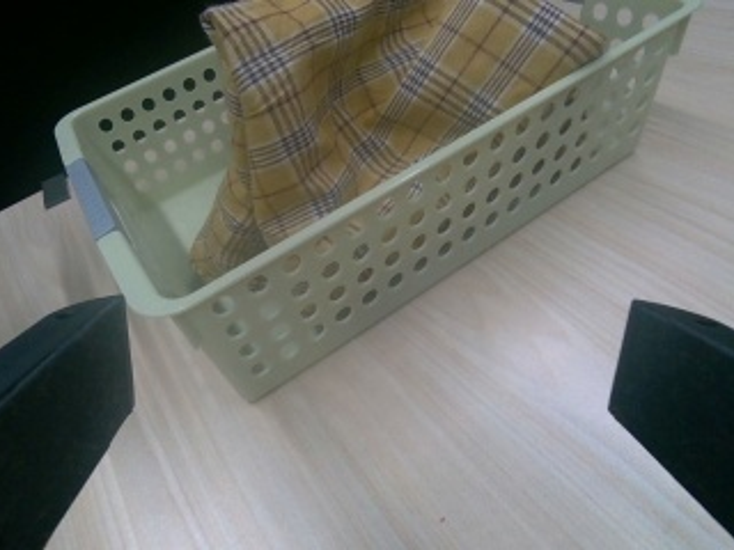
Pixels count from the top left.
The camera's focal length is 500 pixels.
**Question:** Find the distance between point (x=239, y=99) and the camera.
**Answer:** About 18.5 cm

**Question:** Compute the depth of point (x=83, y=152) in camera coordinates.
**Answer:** About 26.2 cm

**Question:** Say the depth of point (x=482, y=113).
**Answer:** About 22.9 cm

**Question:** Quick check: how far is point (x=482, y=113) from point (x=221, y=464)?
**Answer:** About 19.5 cm

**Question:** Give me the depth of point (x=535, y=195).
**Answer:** About 27.0 cm

